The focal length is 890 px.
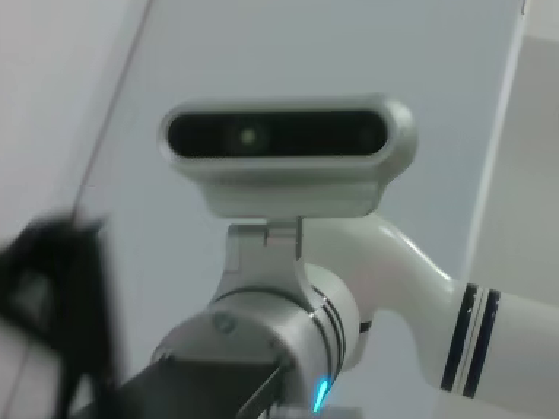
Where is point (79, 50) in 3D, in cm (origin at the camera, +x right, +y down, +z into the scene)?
(-19.1, -15.2, 86.6)

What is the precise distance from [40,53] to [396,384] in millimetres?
441

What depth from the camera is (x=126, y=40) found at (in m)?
0.958

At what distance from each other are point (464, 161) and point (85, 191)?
38.9 centimetres

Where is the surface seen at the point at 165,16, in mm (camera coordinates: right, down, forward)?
(-123, -209, 976)

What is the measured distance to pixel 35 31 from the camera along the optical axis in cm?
78.7

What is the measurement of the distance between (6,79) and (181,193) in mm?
218

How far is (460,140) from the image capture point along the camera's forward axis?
0.890 metres

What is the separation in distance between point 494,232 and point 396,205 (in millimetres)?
1084

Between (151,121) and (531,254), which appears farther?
(531,254)

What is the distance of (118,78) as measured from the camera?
3.146ft

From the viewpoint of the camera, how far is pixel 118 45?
0.943m

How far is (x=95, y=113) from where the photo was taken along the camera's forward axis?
92.5cm

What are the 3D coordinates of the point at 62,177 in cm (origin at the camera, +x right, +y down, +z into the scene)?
(-21.4, -3.2, 89.1)

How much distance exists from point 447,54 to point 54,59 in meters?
0.391

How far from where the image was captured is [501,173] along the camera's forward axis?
6.387 feet

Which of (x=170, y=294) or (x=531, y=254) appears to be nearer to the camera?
(x=170, y=294)

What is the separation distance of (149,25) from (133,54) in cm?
3.8

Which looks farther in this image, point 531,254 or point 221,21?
point 531,254

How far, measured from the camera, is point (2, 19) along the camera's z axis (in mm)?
736

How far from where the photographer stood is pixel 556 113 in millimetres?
1970
